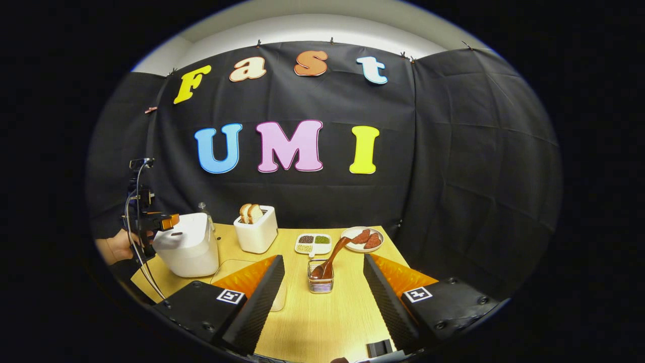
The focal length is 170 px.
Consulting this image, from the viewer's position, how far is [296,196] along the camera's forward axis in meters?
0.907

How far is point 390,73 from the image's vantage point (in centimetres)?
77.0

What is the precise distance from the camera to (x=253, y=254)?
23.34 inches

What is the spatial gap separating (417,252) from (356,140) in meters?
0.883

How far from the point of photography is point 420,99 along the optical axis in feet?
2.560

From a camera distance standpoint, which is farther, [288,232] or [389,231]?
[389,231]

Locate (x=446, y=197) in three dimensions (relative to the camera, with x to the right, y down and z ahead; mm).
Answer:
(672, 74, 690)

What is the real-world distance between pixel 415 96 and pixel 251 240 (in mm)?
1329

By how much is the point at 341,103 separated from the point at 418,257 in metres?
1.172

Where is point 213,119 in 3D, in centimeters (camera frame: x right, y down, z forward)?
(-66.1, -45.3, 74.6)

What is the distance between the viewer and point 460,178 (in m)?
0.606

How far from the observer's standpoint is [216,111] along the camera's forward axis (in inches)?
28.89

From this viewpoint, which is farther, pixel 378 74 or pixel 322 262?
pixel 378 74

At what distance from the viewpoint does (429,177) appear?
0.804 m

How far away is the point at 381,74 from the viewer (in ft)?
2.518

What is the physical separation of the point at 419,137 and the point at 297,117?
29.25 inches

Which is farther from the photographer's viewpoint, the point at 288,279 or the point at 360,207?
the point at 360,207

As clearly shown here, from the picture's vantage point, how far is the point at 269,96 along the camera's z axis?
76.4cm

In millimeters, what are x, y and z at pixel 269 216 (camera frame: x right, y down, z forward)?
(-235, 156, 678)

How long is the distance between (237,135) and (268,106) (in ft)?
0.858

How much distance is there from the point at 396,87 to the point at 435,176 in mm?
683
